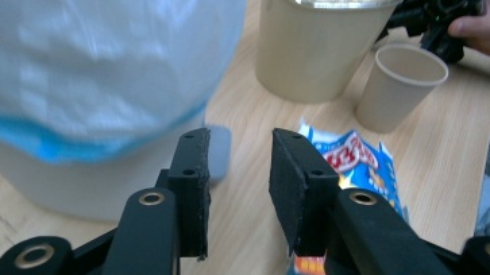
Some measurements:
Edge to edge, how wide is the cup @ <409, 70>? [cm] I'd estimate 6.5 cm.
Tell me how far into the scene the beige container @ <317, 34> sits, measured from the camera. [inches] About 12.1 in from the camera.
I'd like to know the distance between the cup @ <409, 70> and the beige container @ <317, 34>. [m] I'd say 0.130 m.
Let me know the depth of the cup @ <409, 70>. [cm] About 34.5 cm.
